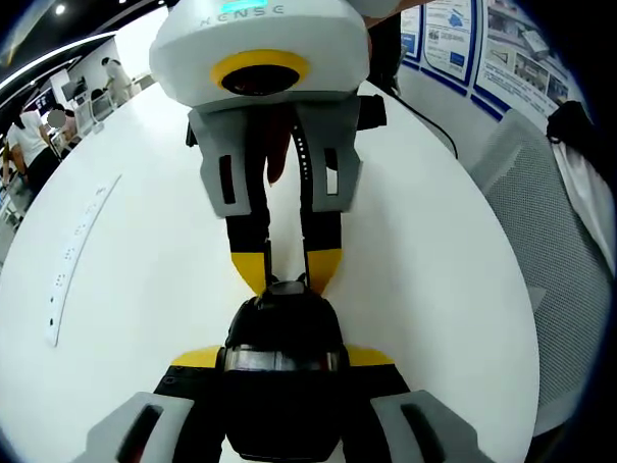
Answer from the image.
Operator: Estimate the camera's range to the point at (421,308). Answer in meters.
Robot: Depth: 0.15 m.
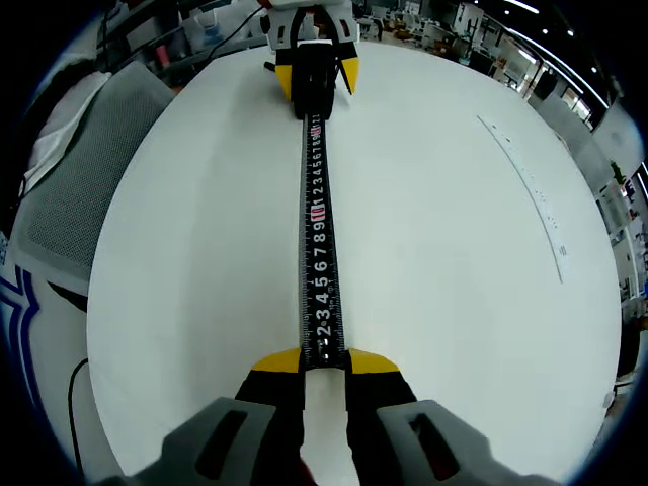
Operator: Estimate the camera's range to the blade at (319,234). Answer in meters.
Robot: Depth: 0.15 m.
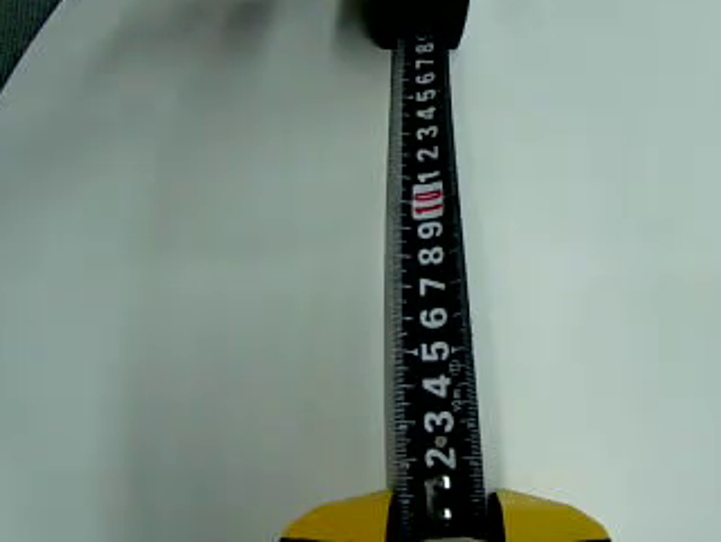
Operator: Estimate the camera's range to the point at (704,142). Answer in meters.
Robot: Depth: 0.16 m.
